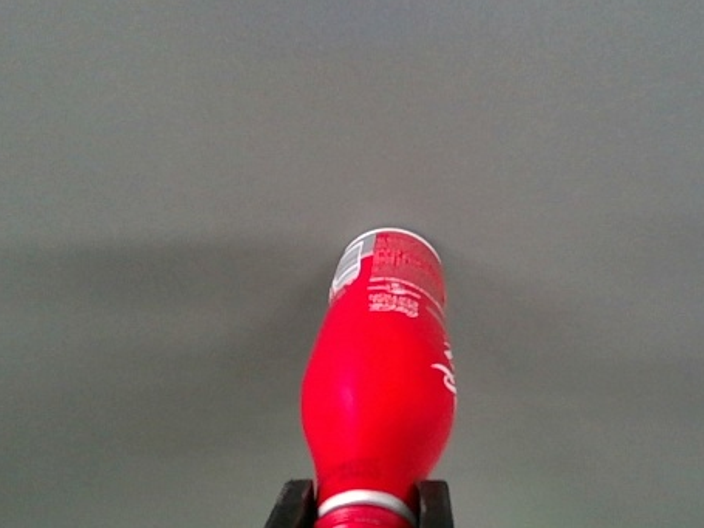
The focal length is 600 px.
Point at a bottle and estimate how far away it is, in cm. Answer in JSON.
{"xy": [376, 394], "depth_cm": 16.8}
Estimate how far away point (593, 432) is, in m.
0.339
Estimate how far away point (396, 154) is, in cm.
27.0
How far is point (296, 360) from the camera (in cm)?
31.2
